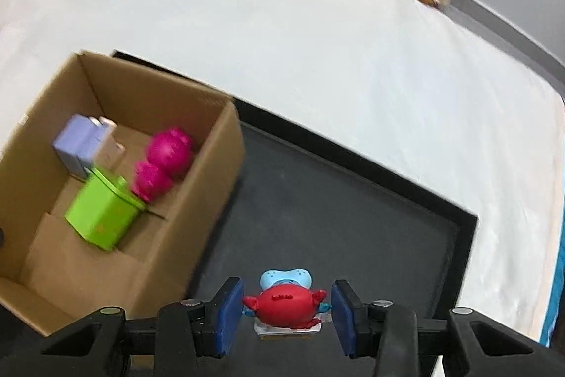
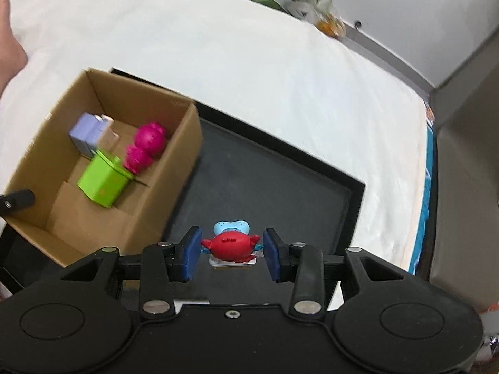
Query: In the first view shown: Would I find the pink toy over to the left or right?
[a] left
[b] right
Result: a
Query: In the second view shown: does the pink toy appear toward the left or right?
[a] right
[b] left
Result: b
